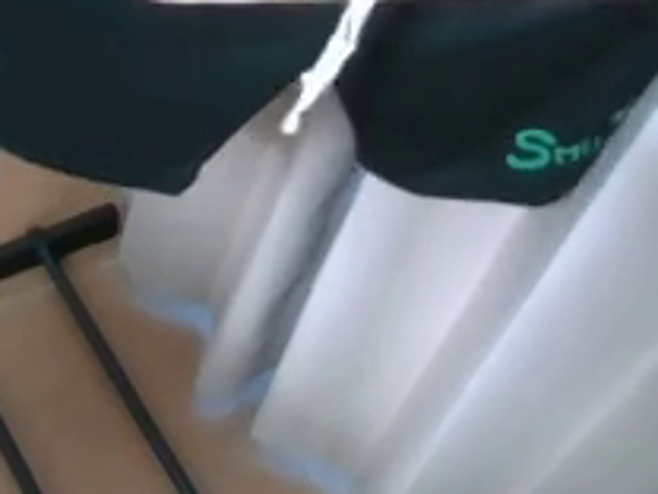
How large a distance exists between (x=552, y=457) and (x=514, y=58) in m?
0.44

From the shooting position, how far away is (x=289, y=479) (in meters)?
1.29

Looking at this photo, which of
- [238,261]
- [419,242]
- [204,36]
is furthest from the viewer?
[238,261]

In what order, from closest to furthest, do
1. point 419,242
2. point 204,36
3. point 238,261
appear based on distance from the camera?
point 204,36, point 419,242, point 238,261

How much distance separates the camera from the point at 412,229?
92.3 centimetres

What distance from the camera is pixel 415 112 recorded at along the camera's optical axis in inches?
27.51

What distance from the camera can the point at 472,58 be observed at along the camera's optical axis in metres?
0.65

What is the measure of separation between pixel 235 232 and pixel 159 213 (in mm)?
110

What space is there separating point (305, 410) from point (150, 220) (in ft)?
1.04

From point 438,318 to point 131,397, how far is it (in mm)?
484

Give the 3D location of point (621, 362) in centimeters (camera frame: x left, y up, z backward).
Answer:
(-23.2, -9.3, -83.4)

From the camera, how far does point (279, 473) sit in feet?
4.24

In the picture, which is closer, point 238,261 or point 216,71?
point 216,71

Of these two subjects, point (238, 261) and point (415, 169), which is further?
point (238, 261)

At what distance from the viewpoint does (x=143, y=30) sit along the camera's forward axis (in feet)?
2.11

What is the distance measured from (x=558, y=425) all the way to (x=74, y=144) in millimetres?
490

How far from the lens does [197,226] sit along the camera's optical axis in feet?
4.13

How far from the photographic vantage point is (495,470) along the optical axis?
39.24 inches

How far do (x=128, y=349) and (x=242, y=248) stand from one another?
25.1 cm

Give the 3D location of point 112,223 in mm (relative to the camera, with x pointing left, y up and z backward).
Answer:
(307, 33, -1416)

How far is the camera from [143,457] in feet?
4.09

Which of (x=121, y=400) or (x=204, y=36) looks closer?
(x=204, y=36)

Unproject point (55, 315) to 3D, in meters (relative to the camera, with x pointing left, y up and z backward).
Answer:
(0.364, -0.090, -1.326)
